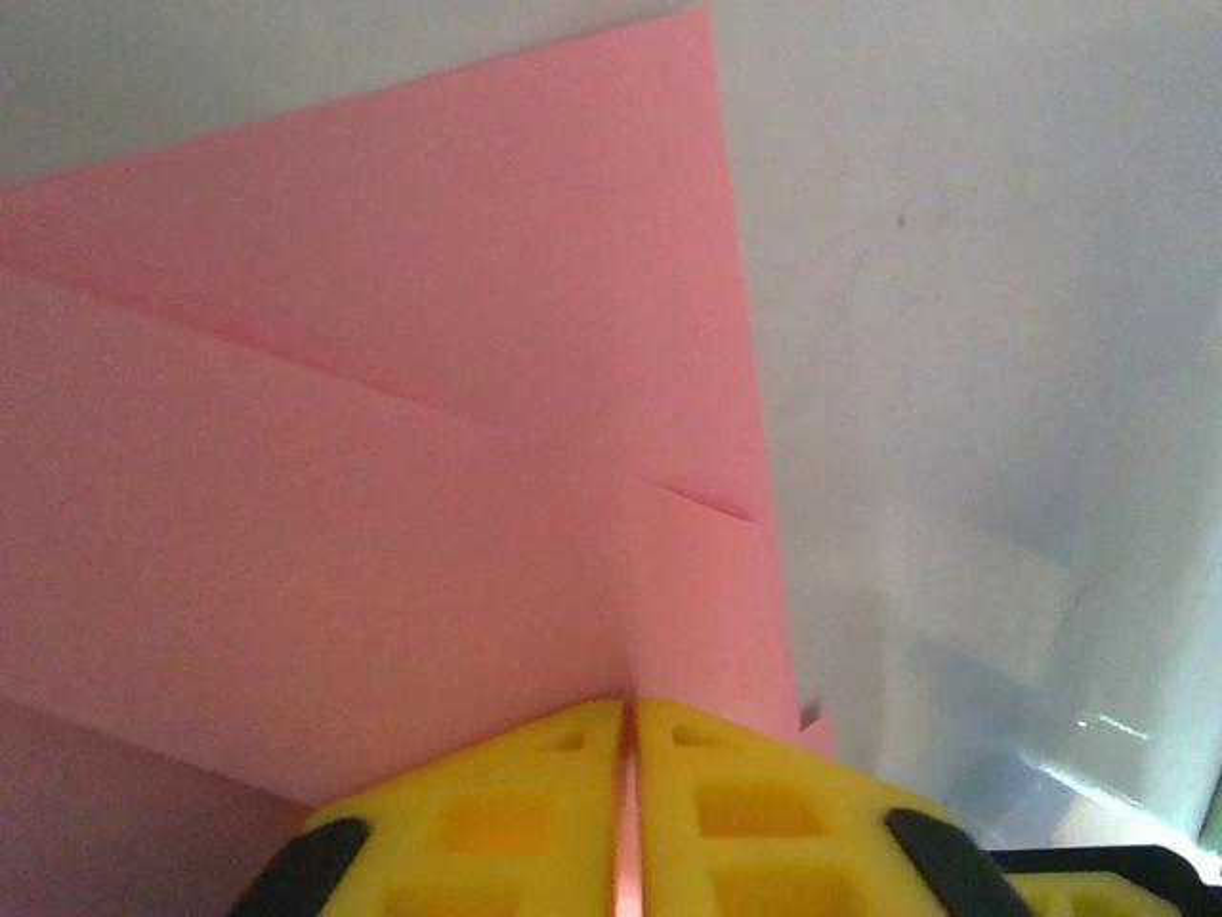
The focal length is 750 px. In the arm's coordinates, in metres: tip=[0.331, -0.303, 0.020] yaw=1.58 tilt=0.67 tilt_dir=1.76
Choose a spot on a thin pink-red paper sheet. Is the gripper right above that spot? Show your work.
Thin pink-red paper sheet: at (384, 463)
Going straight down, the gripper lands at: (614, 728)
Offset right in the image ≈ -0.026 m
Offset up in the image ≈ 0.041 m
Image right, in the arm's axes = (cos(yaw), sin(yaw)) = (cos(1.58), sin(1.58)) = (-0.009, 1.000)
Image up, in the arm's axes = (-sin(yaw), cos(yaw)) = (-1.000, -0.009)
Move = offset right × image right + offset up × image up = -0.026 × (-0.009, 1.000) + 0.041 × (-1.000, -0.009) = (-0.041, -0.026) m
New position = tip + move = (0.331, -0.303) + (-0.041, -0.026) = (0.290, -0.329) m
Length of the move = √((-0.041)² + (-0.026)²) = 0.049 m
Lined up (within 0.02 m)? 0.049 ≥ 0.02, so no
